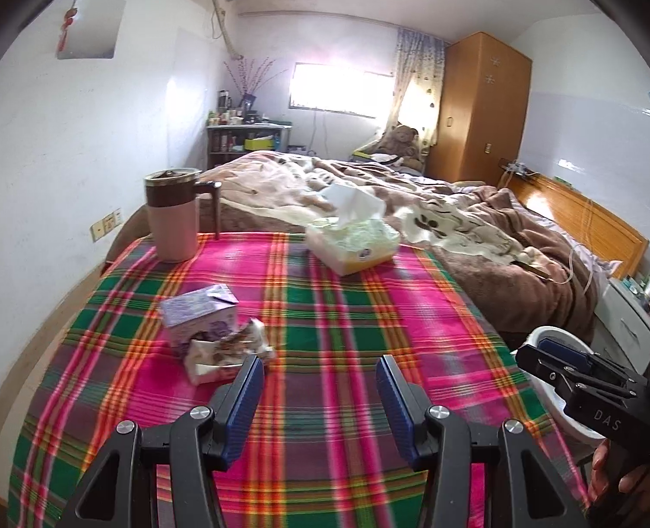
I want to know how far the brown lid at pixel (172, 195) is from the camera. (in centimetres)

32.3

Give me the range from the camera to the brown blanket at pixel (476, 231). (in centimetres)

86.9

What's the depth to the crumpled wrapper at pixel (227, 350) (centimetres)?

22.2

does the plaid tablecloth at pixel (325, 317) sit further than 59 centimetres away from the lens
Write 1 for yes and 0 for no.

0

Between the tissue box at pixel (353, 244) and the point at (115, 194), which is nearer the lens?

tissue box at pixel (353, 244)

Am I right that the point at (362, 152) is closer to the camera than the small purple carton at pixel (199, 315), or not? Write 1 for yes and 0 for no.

0

